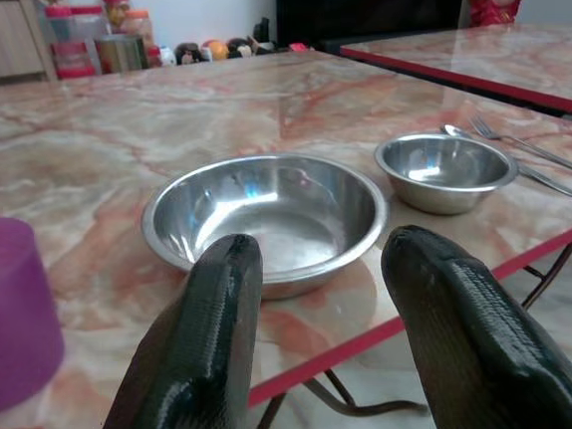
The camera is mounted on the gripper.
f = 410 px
* **pixel 407,130 vs pixel 425,179 closest:** pixel 425,179
* **proximity winner pixel 238,143 vs pixel 272,102:** pixel 238,143
* **depth reading for pixel 103,390:** 21.9 cm
* **lens-to-pixel 86,139 distance:** 55.1 cm
